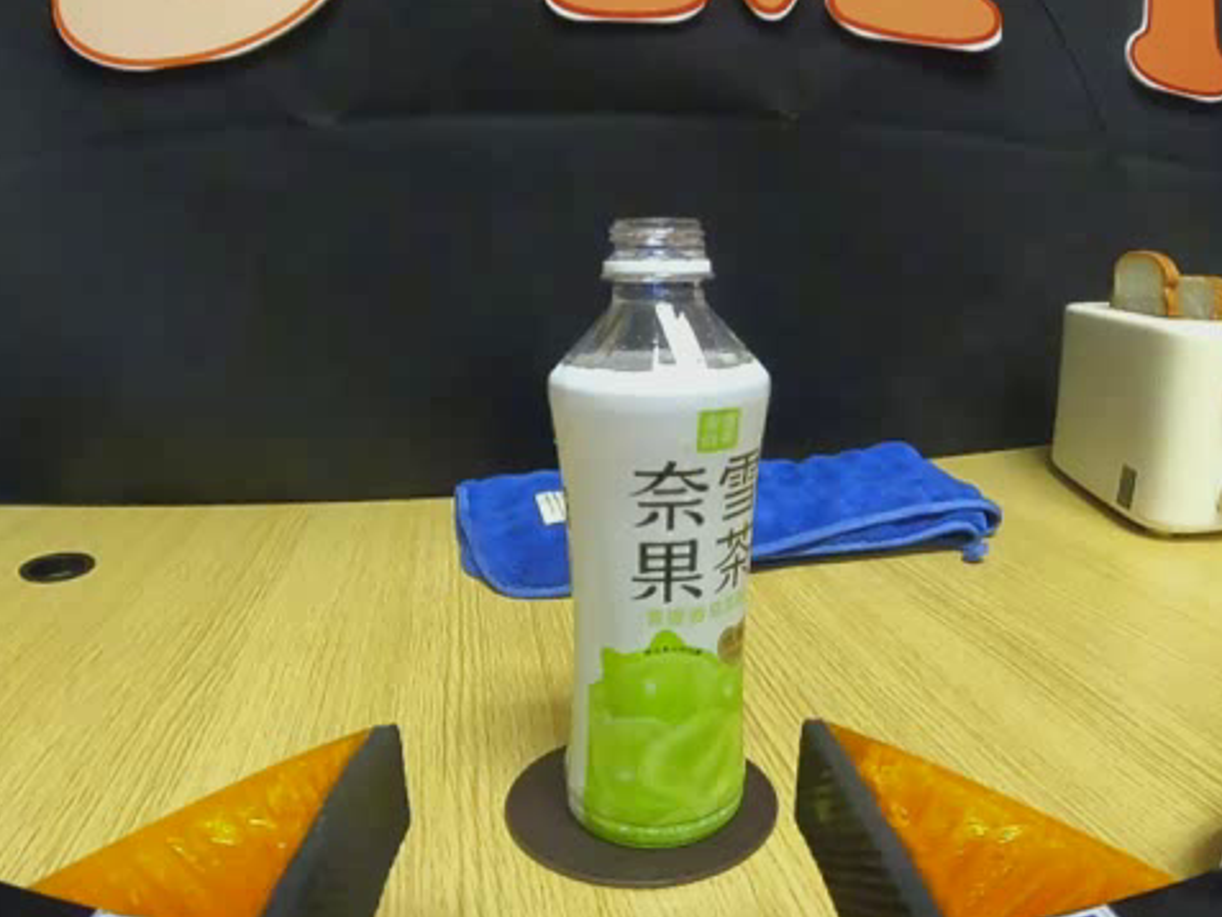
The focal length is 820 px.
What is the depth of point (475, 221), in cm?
55.1
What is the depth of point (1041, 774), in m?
0.235
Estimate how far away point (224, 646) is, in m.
0.360
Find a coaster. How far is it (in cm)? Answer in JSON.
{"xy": [554, 841], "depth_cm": 22.1}
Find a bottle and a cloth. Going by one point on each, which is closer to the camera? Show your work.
Bottle: at (657, 385), depth ≈ 18.5 cm
Cloth: at (862, 500), depth ≈ 49.8 cm
Compare the depths: 18.5 < 49.8
Closer: bottle
